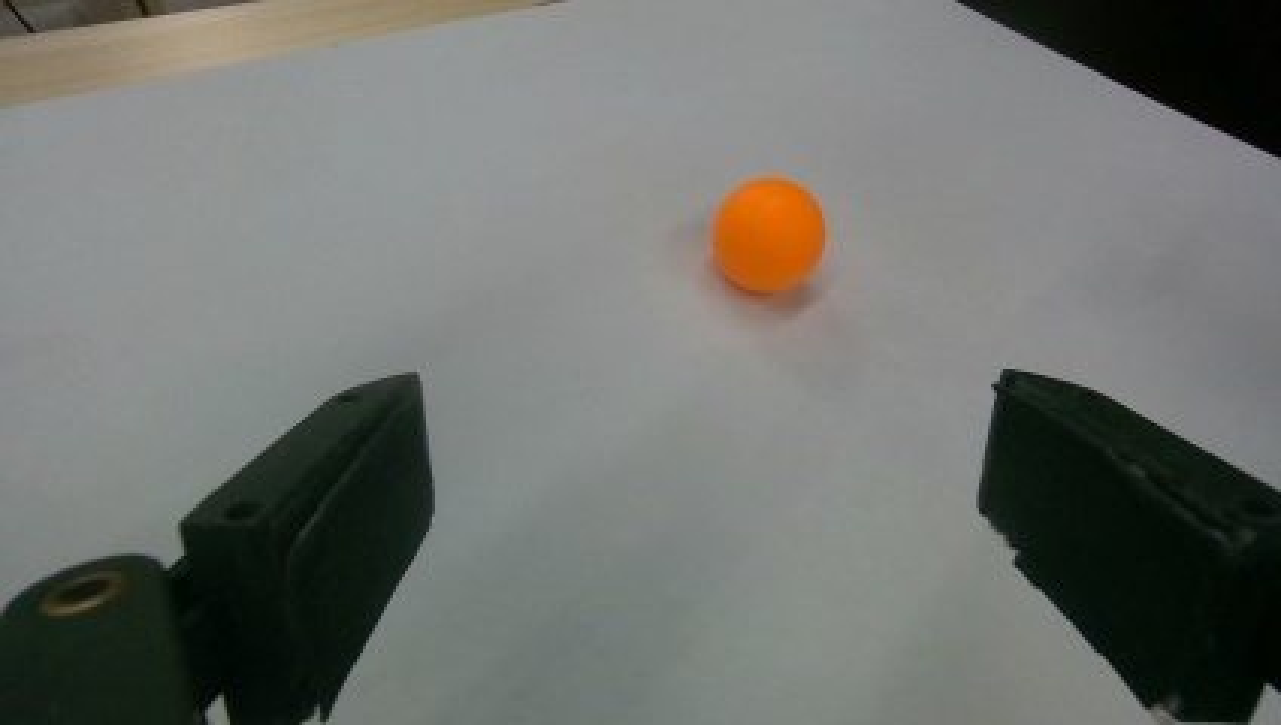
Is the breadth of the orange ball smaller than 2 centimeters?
No.

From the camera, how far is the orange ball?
The z-distance from the camera to the orange ball is 21.6 centimeters.

